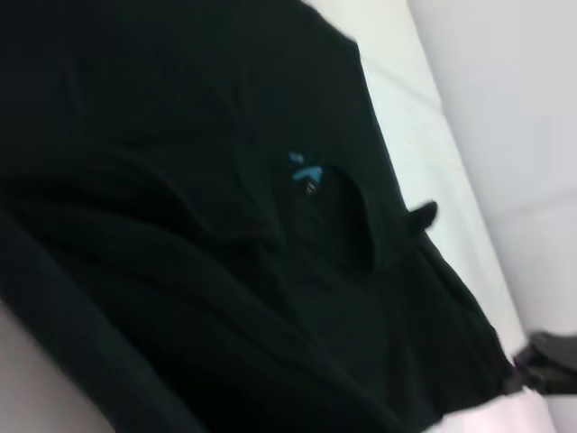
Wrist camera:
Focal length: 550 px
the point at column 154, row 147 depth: 280 mm
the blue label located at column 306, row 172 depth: 396 mm
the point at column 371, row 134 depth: 516 mm
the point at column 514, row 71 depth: 833 mm
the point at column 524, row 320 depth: 828 mm
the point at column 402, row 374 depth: 398 mm
